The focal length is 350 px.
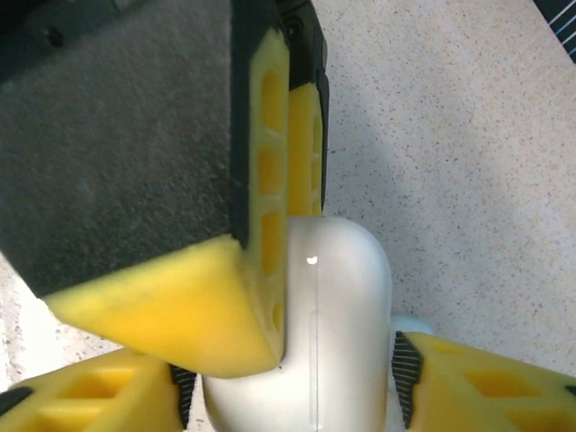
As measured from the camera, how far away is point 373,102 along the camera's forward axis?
15.24 inches

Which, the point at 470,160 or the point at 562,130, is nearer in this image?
the point at 470,160

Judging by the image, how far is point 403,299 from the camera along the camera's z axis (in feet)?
1.041

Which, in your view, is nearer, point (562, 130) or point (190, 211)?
point (190, 211)

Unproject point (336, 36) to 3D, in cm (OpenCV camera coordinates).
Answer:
(5.5, -21.4, 40.9)

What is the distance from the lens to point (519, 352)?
0.325 meters

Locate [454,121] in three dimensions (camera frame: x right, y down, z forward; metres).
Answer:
(0.191, -0.113, 0.404)

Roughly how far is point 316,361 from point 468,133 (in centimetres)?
40.3

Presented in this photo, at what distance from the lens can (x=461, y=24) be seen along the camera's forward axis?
465 millimetres

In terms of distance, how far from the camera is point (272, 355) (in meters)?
0.072

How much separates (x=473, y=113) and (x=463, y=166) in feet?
0.263

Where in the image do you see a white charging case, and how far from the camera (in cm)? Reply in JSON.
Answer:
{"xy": [337, 297], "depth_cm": 7.6}

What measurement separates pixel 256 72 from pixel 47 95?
1.15 inches

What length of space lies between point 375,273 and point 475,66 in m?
0.473

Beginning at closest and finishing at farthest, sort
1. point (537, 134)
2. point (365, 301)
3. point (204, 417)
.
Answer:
point (365, 301), point (204, 417), point (537, 134)

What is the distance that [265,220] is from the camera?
6.0 cm

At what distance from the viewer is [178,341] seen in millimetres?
61

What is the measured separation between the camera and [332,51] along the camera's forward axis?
39.9cm
